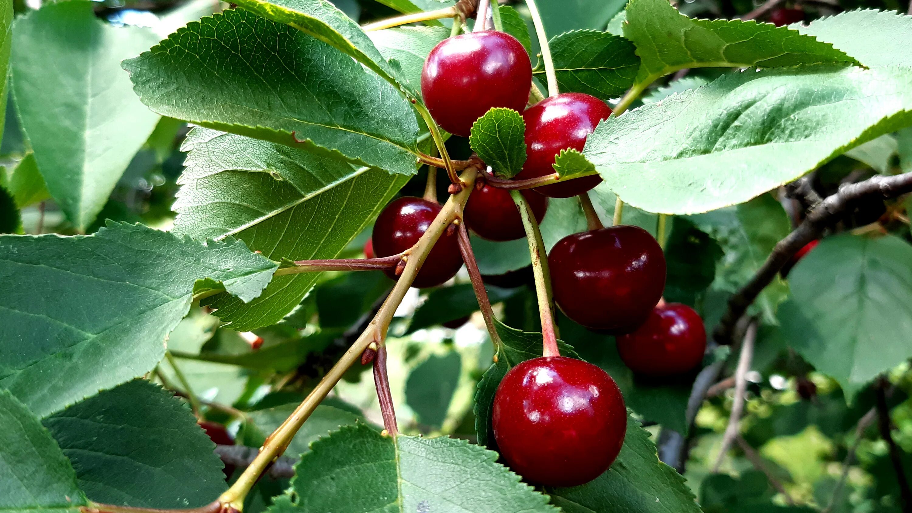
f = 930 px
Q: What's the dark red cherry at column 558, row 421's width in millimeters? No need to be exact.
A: ~19 millimetres
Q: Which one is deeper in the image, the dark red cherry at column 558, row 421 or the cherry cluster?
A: the cherry cluster
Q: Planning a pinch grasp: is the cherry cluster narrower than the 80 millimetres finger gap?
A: yes
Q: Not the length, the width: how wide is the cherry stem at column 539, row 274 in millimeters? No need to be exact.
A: ~2 millimetres
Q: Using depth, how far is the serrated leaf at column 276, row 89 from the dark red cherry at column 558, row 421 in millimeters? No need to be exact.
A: ~63 millimetres
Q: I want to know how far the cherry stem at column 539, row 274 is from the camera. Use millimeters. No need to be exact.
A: ~143 millimetres
